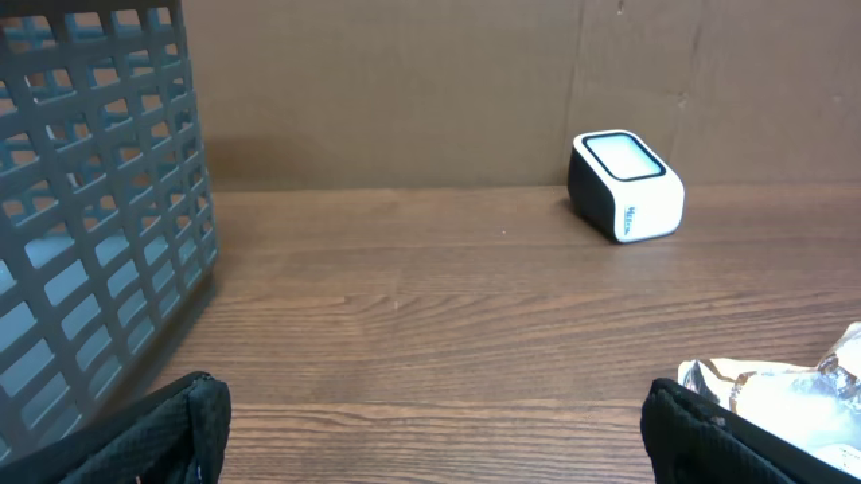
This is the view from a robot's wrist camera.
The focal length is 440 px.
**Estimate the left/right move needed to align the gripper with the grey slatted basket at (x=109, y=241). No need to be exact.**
19 centimeters left, approximately.

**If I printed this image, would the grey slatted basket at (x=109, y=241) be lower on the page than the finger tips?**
No.

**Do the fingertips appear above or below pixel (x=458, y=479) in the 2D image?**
In the 2D image, the fingertips are above pixel (x=458, y=479).

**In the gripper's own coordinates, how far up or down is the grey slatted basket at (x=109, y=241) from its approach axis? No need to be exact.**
It's 4 centimeters down.

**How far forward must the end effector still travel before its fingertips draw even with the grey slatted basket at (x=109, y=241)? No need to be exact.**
Still 16 centimeters.

